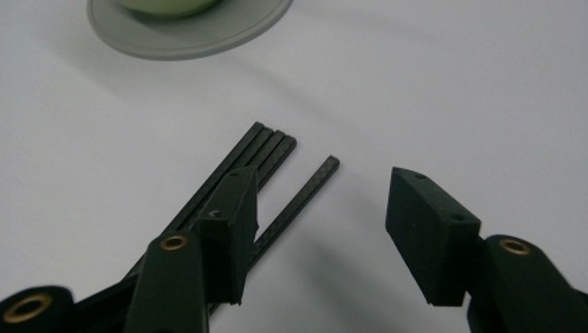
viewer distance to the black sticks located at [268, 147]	15.8 cm
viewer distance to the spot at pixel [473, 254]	6.8 cm
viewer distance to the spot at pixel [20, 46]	21.4 cm
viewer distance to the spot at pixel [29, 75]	19.9 cm
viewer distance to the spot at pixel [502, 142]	16.0 cm
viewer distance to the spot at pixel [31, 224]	14.8 cm
